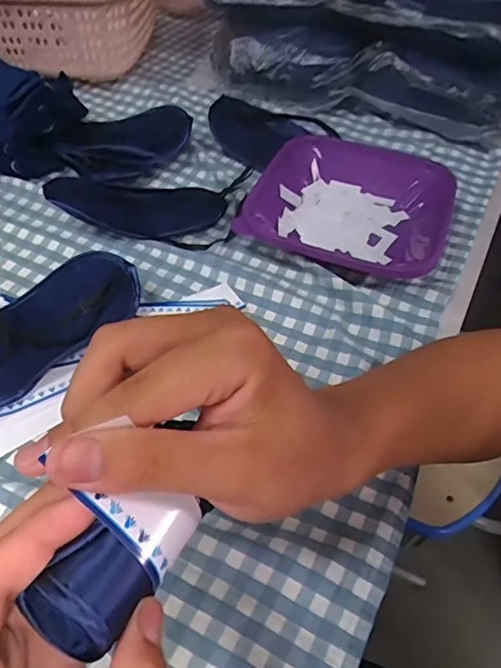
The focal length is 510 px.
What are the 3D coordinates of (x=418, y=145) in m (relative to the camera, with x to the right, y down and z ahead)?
(0.190, -0.213, 0.577)

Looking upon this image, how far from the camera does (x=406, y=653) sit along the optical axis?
0.925 meters

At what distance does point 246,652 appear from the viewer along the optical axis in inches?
10.98

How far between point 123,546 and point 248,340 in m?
0.088

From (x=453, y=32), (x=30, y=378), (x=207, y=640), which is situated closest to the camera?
(x=207, y=640)

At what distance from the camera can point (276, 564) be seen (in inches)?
11.92

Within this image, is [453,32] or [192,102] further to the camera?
[192,102]

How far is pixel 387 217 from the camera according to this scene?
506 millimetres

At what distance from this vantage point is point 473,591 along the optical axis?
2.987 feet

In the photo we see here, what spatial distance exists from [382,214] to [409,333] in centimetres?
15.3

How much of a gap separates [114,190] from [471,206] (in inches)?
14.18

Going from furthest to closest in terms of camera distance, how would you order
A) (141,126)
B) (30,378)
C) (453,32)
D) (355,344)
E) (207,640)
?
(141,126), (453,32), (355,344), (30,378), (207,640)

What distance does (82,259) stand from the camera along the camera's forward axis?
1.430ft

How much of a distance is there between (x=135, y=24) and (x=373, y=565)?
639 mm

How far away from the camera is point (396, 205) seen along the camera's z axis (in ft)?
1.676

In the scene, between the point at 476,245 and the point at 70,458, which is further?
the point at 476,245

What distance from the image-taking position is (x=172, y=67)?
69.9 cm

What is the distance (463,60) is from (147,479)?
494 millimetres

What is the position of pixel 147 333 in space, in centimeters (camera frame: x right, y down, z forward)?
(-4.2, 0.0, 20.9)

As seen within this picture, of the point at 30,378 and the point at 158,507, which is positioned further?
the point at 30,378

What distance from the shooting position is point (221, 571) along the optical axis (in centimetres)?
30.6

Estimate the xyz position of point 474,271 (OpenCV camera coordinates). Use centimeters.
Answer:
(20.8, -5.8, 47.4)
